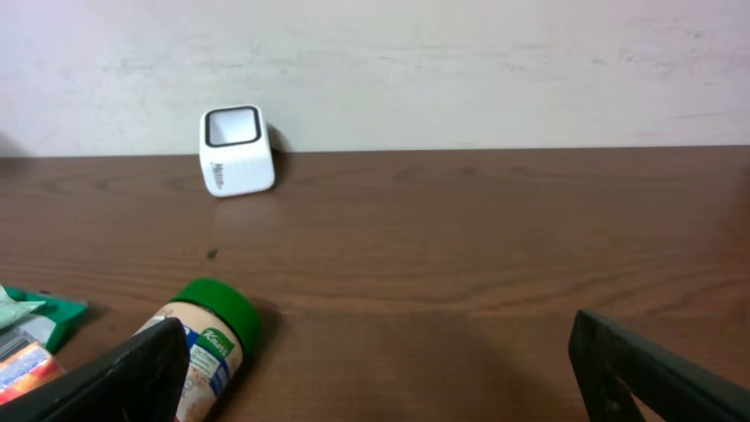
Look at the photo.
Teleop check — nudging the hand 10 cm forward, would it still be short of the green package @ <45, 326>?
yes
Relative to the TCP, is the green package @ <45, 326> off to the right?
no
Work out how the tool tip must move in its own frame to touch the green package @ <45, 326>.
left: 26.0 cm, down: 13.7 cm, forward: 15.9 cm
